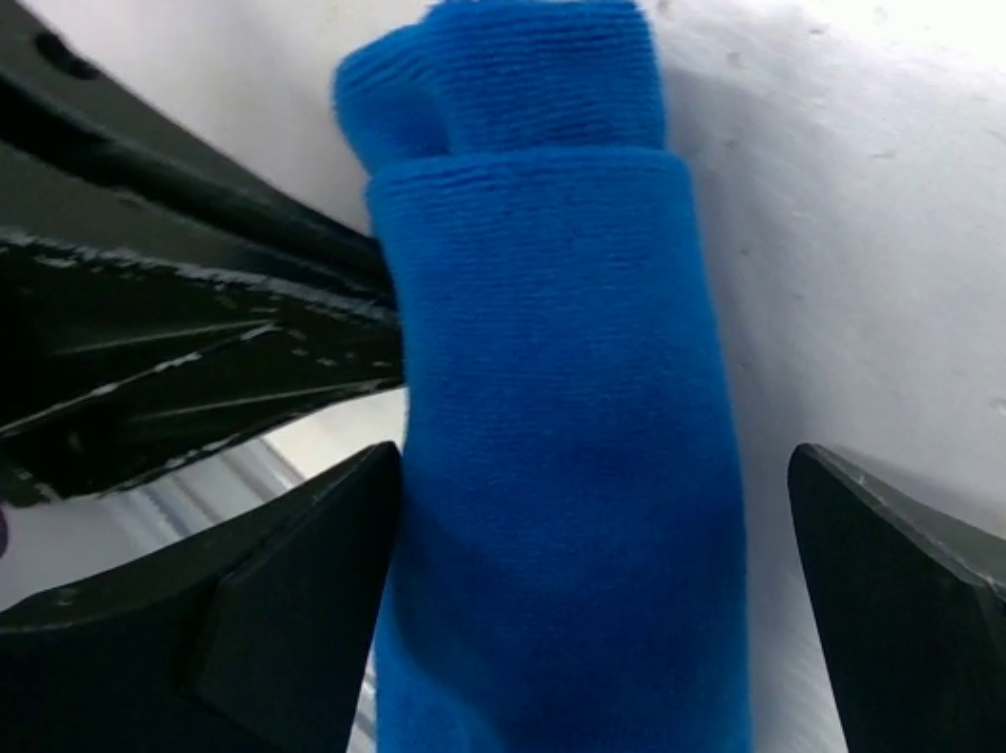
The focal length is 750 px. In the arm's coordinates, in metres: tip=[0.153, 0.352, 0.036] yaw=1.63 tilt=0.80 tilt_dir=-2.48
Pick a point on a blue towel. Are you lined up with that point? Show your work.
Blue towel: at (561, 643)
Where the gripper would land if lowered vertically: (594, 461)
Offset right in the picture: about 0.011 m (as if seen from straight overhead; perspective puts the point's pixel left of the landing spot)
Offset up in the picture: about -0.023 m
Picture right, in the arm's axes = (cos(yaw), sin(yaw)) = (cos(1.63), sin(1.63)) = (-0.059, 0.998)
Picture up, in the arm's axes = (-sin(yaw), cos(yaw)) = (-0.998, -0.059)
Move = offset right * picture right + offset up * picture up = 0.011 * (-0.059, 0.998) + (-0.023) * (-0.998, -0.059) = (0.022, 0.012) m
Goal = tip + move = (0.153, 0.352) + (0.022, 0.012) = (0.175, 0.364) m
Distance to move = sqrt(0.022^2 + 0.012^2) = 0.025 m
Lined up (within 0.02 m)? 0.025 >= 0.02, so no
